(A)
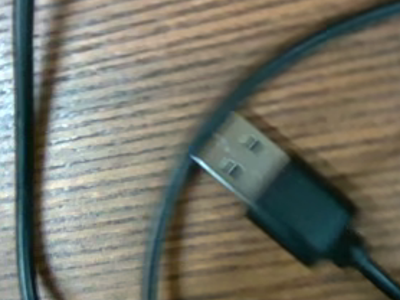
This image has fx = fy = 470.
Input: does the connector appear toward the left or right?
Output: right
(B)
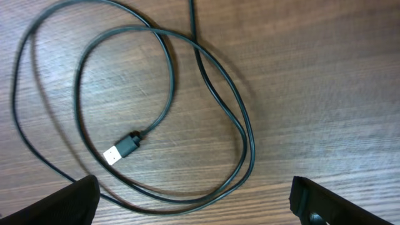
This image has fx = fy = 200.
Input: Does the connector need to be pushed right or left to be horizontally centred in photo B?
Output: right
